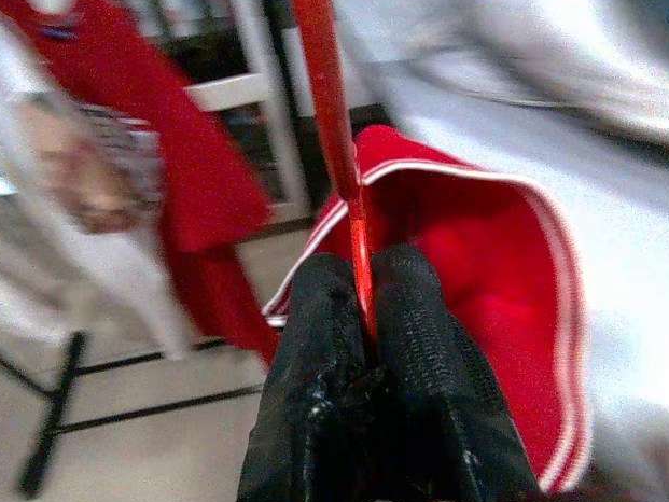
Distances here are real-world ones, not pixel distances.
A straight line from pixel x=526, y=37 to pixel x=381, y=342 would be 0.25 metres long.
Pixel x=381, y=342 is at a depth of 0.07 metres.
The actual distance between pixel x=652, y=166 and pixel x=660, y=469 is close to 0.16 metres.
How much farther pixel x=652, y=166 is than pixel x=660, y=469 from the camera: 0.09 metres.
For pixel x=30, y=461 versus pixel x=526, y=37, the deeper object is pixel x=30, y=461.
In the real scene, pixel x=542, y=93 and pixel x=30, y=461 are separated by 1.14 metres, point to point.
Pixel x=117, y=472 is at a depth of 0.89 metres.
